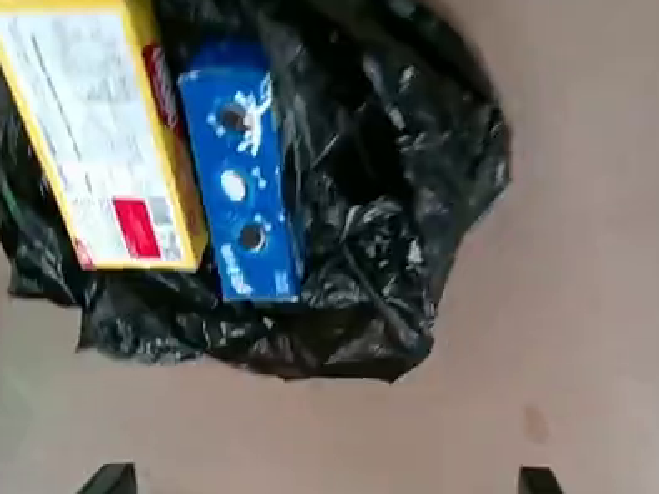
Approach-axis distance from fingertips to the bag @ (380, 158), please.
Around 21.0 cm.
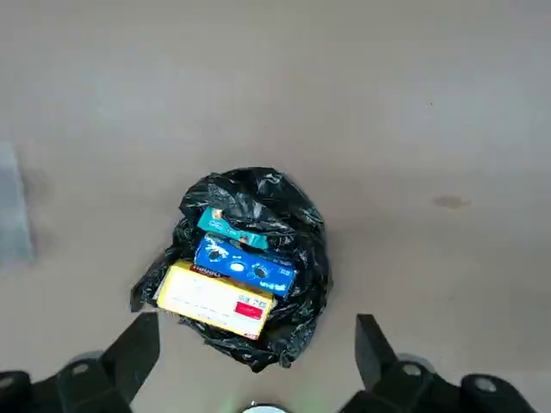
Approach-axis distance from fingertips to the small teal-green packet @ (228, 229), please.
Around 40.3 cm.
